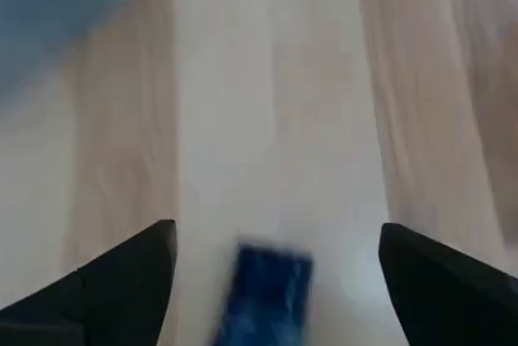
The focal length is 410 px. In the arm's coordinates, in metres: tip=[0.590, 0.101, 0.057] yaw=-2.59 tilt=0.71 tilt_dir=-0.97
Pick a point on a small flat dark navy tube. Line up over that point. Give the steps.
Small flat dark navy tube: pixel (265, 306)
Where the gripper would land: (275, 257)
Gap right in the picture ≈ -0.004 m
Gap up in the picture ≈ -0.015 m
Picture right, in the arm's axes = (cos(yaw), sin(yaw)) = (cos(-2.59), sin(-2.59)) = (-0.852, -0.524)
Picture up, in the arm's axes = (-sin(yaw), cos(yaw)) = (0.524, -0.852)
Move = gap right × picture right + gap up × picture up = -0.004 × (-0.852, -0.524) + (-0.015) × (0.524, -0.852) = (-0.004, 0.015) m
New position = tip + move = (0.590, 0.101) + (-0.004, 0.015) = (0.586, 0.116) m
Length of the move = √((-0.004)² + 0.015²) = 0.016 m
Already lined up (within 0.02 m)? 0.016 < 0.02, so yes
